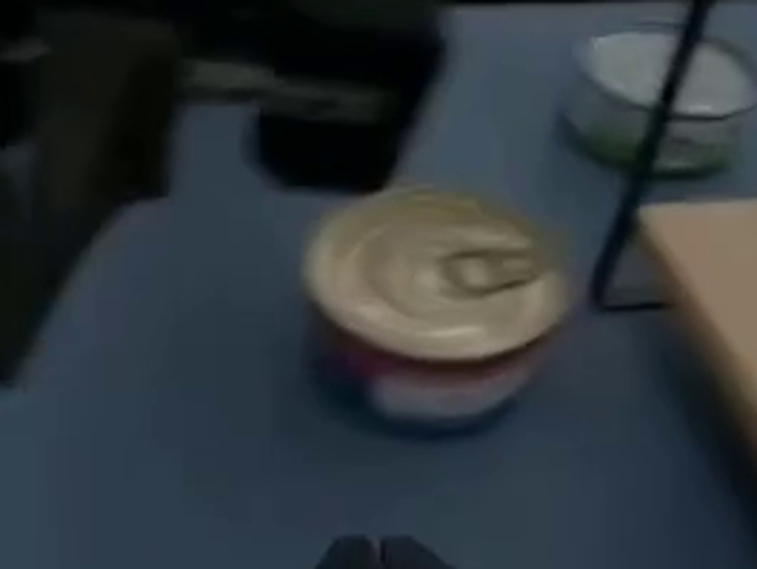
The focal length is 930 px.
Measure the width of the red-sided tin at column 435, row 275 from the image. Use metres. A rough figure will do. 0.08 m
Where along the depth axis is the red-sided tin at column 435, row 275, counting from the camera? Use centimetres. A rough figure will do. 31 cm
